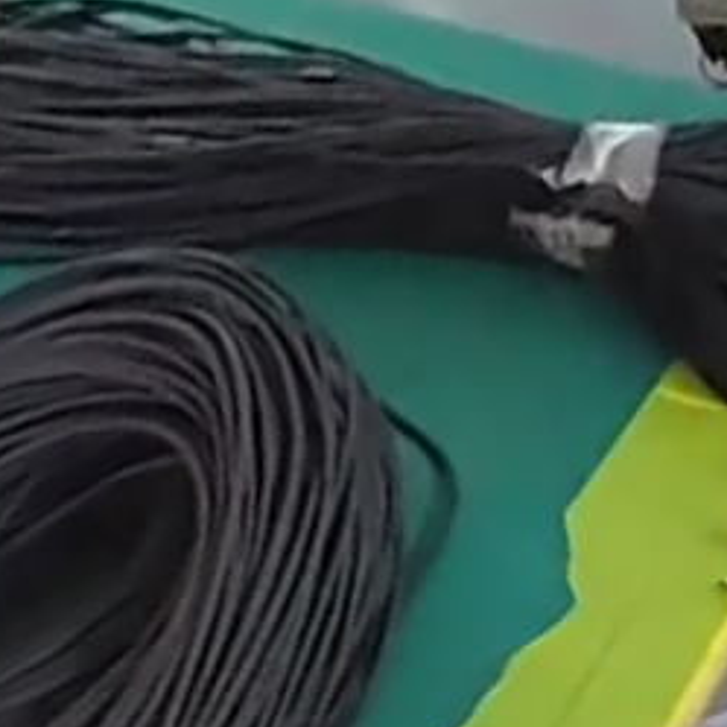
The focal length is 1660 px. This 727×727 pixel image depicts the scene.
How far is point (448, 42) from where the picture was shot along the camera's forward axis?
3.304 feet

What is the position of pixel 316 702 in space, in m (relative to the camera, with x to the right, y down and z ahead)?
(-0.017, 0.121, 0.586)

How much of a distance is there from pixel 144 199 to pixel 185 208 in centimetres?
2.1

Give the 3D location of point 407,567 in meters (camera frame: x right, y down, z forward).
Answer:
(0.017, 0.082, 0.660)

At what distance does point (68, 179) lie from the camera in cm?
84.0

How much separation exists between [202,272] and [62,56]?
31.1 centimetres

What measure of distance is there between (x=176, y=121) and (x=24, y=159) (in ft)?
0.27

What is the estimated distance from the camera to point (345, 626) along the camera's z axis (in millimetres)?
604

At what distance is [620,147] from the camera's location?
2.449 ft

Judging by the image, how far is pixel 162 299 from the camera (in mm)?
622

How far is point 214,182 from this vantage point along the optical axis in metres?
0.82

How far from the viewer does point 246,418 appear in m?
0.59

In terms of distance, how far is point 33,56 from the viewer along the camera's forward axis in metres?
0.90

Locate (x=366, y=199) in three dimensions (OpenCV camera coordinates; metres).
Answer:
(0.001, -0.078, 0.810)

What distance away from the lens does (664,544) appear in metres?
0.67

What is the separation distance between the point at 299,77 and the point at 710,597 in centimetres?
34.6

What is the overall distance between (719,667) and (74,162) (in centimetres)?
41.3

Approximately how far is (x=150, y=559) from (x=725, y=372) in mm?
261
